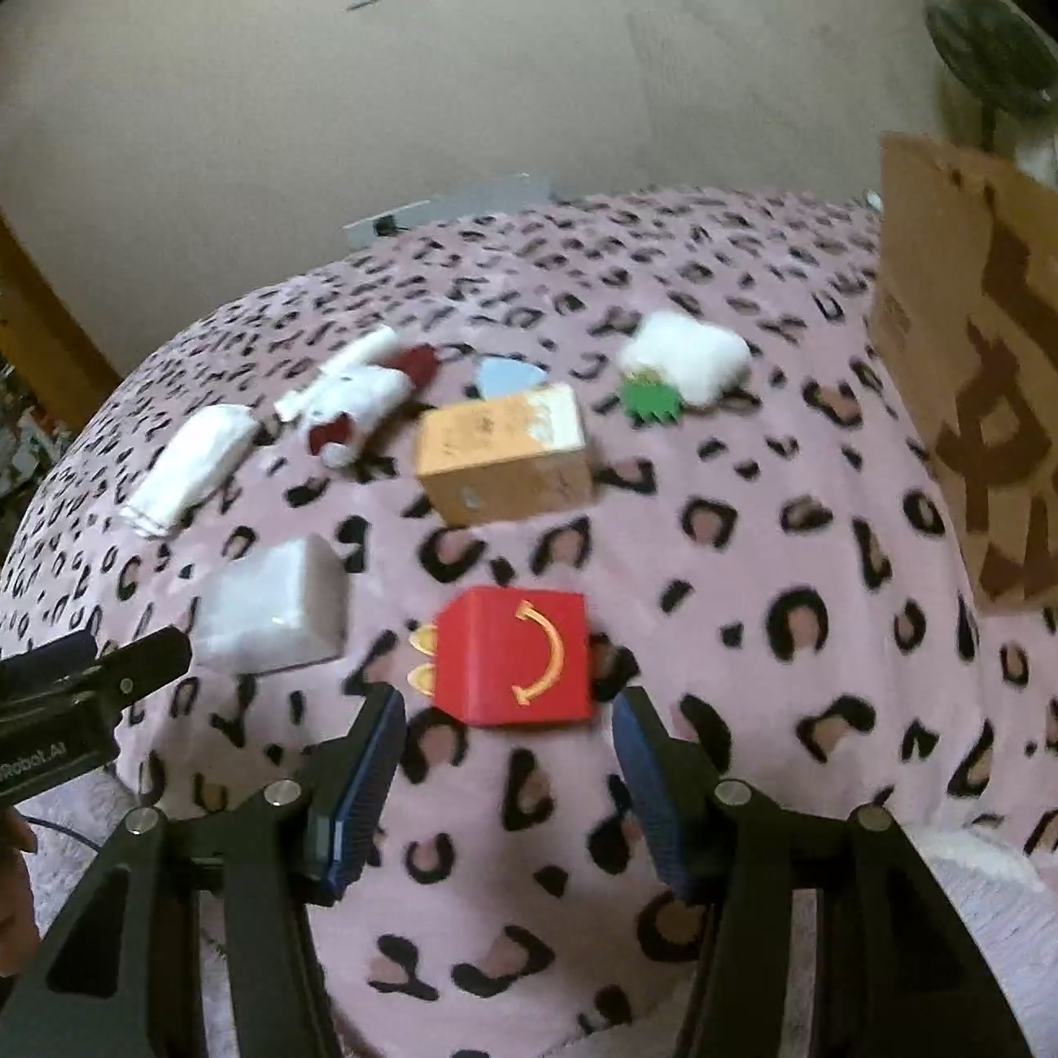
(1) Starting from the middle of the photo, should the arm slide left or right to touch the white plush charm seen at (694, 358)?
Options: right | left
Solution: right
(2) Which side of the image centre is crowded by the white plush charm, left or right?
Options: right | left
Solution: right
